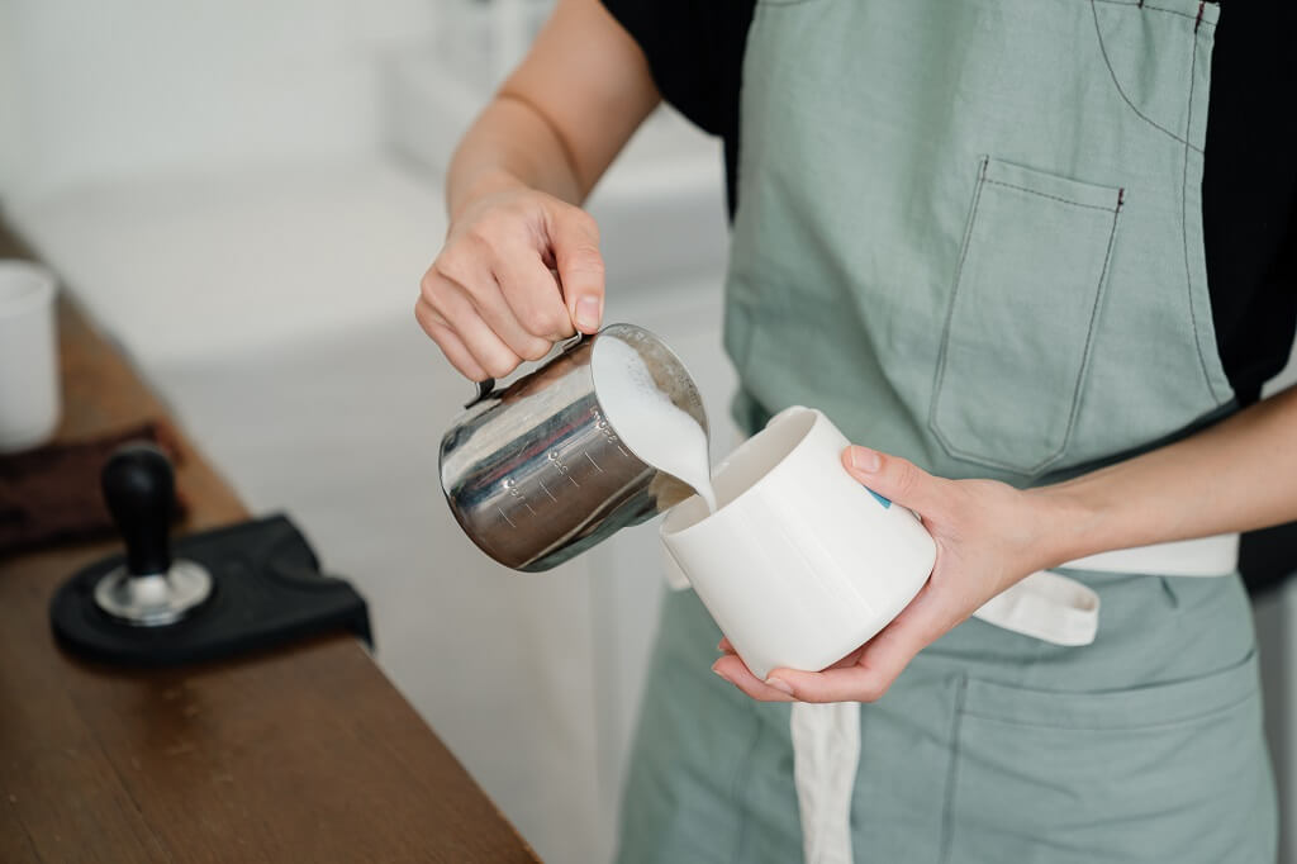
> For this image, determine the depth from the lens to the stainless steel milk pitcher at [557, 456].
~868 mm
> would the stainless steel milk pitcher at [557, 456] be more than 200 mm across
no
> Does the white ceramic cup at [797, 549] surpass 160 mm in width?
no
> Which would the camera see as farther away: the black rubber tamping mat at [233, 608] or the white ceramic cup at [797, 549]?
the black rubber tamping mat
